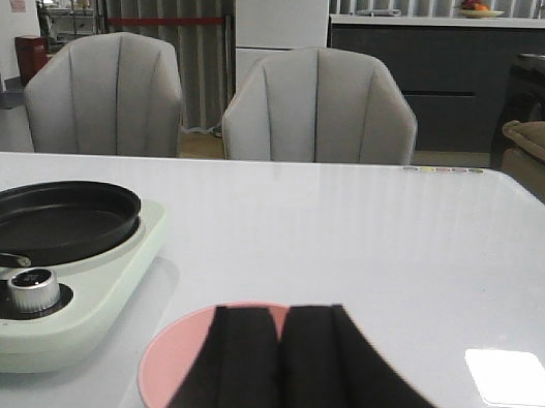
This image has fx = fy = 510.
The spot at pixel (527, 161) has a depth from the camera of 154.2 centimeters.
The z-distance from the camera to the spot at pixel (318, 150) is 136.6 centimeters.
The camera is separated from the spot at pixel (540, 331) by 46.0 centimeters.
